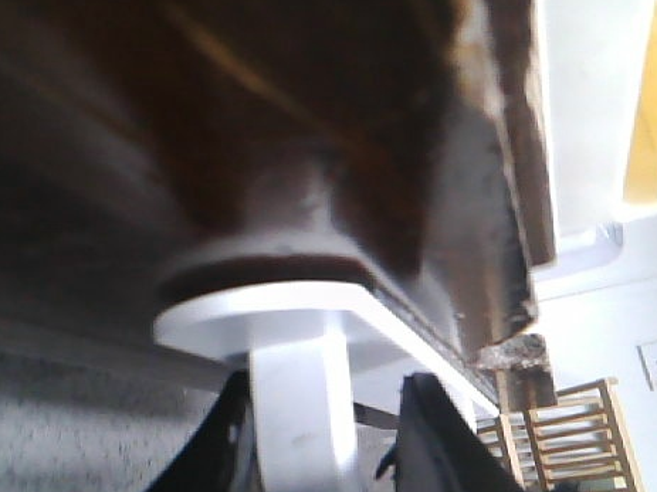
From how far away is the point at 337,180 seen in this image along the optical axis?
0.280 ft

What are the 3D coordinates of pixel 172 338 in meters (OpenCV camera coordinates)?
(-0.021, 0.013, 0.097)

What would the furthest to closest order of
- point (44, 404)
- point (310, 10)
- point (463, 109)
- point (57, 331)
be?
1. point (44, 404)
2. point (57, 331)
3. point (463, 109)
4. point (310, 10)

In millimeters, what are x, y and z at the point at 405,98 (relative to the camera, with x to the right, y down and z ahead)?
(9, -17, 78)

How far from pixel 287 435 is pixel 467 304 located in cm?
6.3

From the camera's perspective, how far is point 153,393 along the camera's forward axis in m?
0.367

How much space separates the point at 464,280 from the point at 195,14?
0.087m

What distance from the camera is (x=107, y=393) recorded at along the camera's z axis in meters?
0.327

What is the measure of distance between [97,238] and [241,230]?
1.7 cm

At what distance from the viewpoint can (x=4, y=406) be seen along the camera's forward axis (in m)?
0.264

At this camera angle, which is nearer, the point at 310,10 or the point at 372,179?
the point at 310,10

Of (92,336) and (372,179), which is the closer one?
(372,179)

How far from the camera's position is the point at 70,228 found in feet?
0.267

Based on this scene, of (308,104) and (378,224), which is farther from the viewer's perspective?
(378,224)

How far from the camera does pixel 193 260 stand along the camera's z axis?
0.304 ft

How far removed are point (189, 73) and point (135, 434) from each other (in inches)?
12.15

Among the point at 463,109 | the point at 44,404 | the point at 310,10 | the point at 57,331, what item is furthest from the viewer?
the point at 44,404

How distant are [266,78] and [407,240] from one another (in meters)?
0.045

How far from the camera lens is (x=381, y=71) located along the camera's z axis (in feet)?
0.239

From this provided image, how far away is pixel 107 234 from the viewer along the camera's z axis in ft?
0.275

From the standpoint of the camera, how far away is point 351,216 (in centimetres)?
9.4

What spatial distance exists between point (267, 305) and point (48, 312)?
0.034 meters

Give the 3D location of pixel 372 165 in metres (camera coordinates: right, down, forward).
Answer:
(0.005, -0.010, 0.086)
